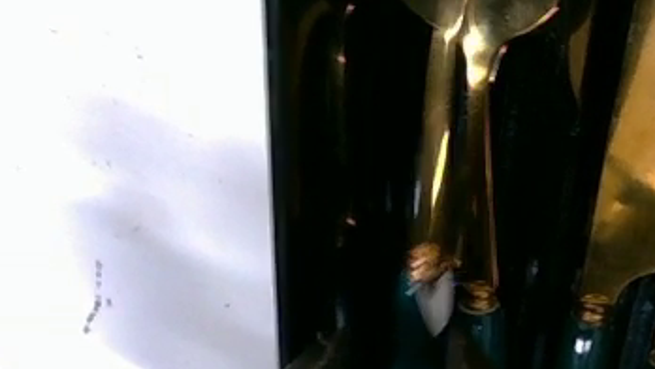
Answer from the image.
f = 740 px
In the left-right direction, how far is the dark green handle at (584, 354) from the fingers in inches?
Right 1.5 inches
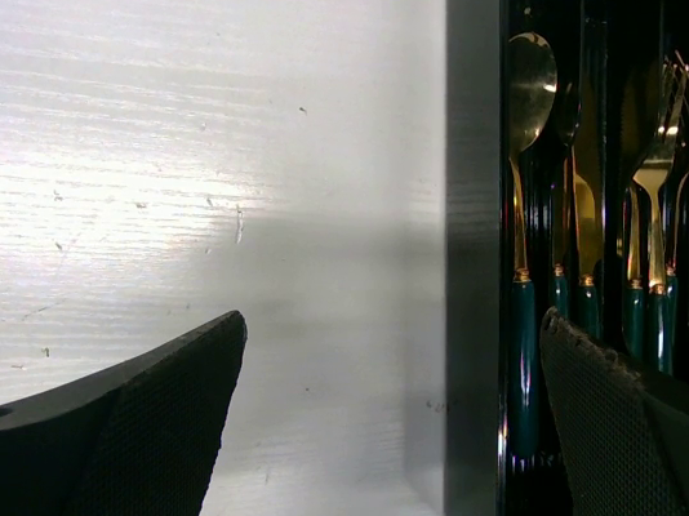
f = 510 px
In the left-right direction, how far is the dark green handle at (523, 372) from the fingers in inches?
Right 2.2 inches
